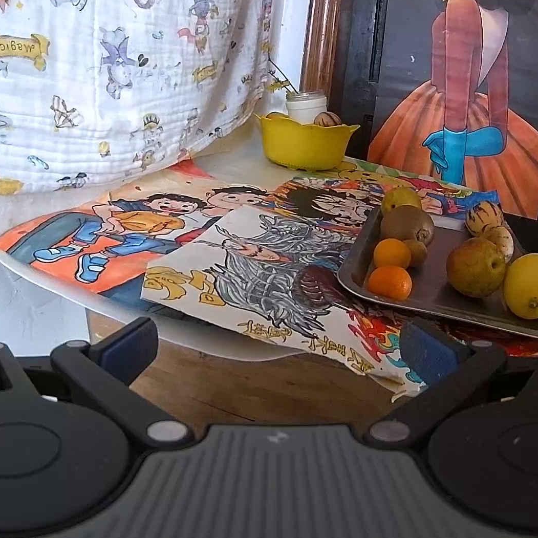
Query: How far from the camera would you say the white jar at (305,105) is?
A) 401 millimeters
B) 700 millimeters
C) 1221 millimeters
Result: B)
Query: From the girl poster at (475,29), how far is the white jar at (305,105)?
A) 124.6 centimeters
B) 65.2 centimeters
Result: B)
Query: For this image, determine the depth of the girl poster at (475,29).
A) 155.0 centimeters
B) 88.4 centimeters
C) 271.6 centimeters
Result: B)
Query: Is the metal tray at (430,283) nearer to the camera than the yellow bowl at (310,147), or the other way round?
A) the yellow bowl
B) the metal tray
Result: B)
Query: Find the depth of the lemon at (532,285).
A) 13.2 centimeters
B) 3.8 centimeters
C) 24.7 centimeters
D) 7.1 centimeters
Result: C)
